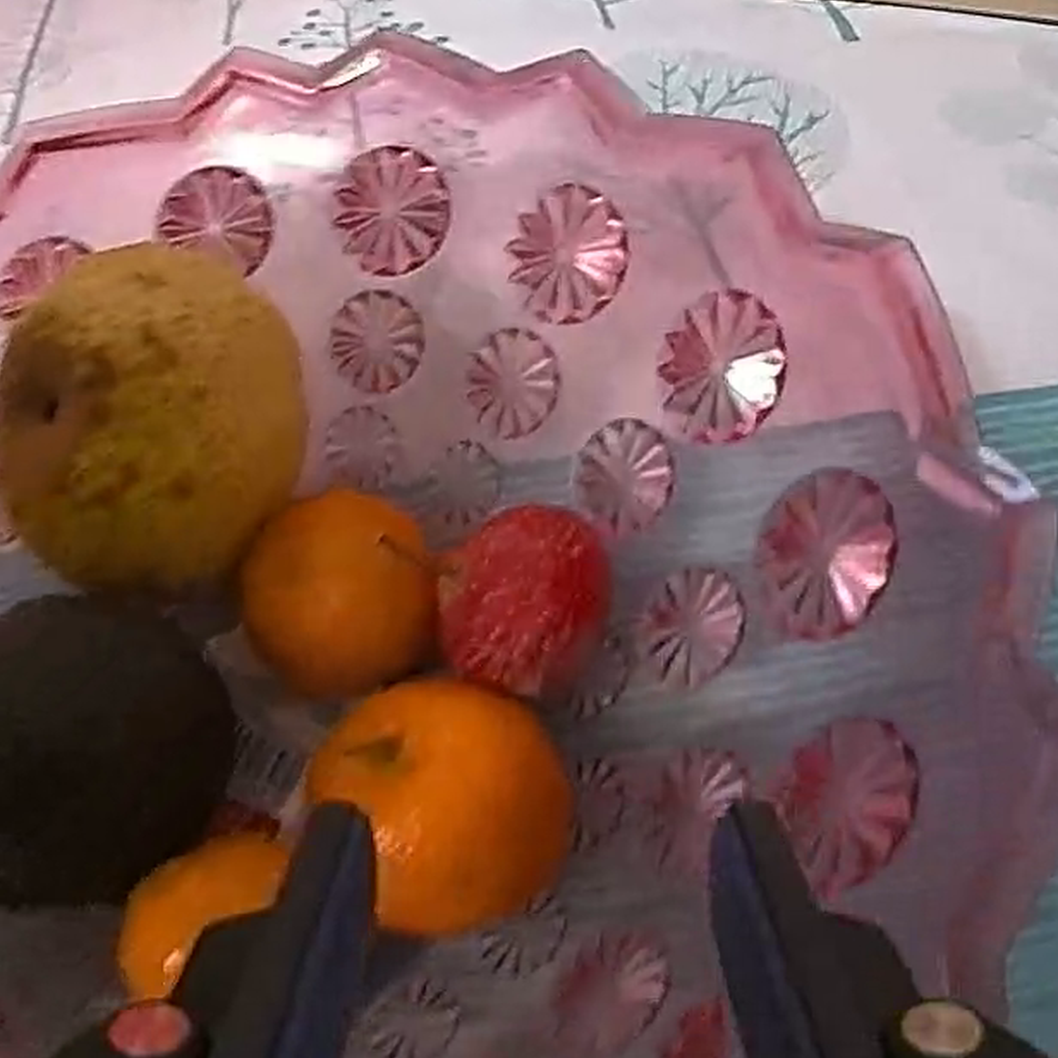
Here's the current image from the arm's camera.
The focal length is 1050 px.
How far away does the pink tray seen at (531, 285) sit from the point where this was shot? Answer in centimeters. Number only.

21.7

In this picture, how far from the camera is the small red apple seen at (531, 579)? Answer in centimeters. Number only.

18.1

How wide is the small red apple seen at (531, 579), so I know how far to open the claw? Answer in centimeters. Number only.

3.0

